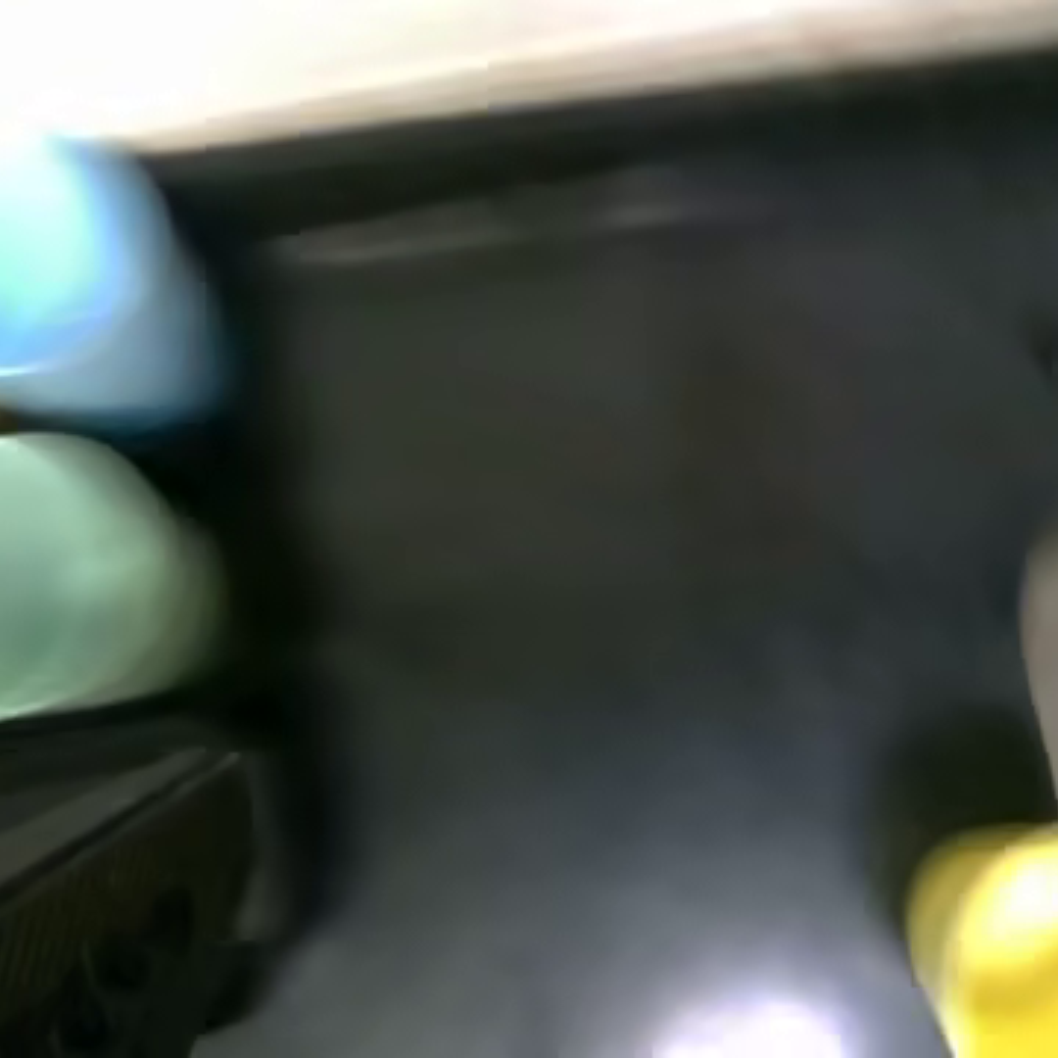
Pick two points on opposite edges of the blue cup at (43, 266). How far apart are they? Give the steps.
Real size ≈ 7.7 cm
Opposite edges: (33, 412), (52, 142)
Size in pixels = √((52 − 33)² + (412 − 142)²) = 271 px
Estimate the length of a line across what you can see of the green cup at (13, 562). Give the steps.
Real size ≈ 7.3 cm
Opposite edges: (8, 439), (21, 715)
Size in pixels = √((21 − 8)² + (715 − 439)²) = 276 px
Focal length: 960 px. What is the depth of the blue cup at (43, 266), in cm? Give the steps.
Distance from the camera = focal length × real size / size in pixels = 960 × 7.7 / 271 = 27.3 cm
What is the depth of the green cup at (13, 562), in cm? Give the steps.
Distance from the camera = focal length × real size / size in pixels = 960 × 7.3 / 276 = 25.4 cm
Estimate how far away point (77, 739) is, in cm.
31.3
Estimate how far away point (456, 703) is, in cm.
31.9
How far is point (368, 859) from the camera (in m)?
0.308
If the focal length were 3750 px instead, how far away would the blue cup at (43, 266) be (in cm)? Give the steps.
Distance from the camera = focal length × real size / size in pixels = 3750 × 7.7 / 271 = 106.5 cm
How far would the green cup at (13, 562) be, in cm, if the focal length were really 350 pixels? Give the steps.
Distance from the camera = focal length × real size / size in pixels = 350 × 7.3 / 276 = 9.3 cm
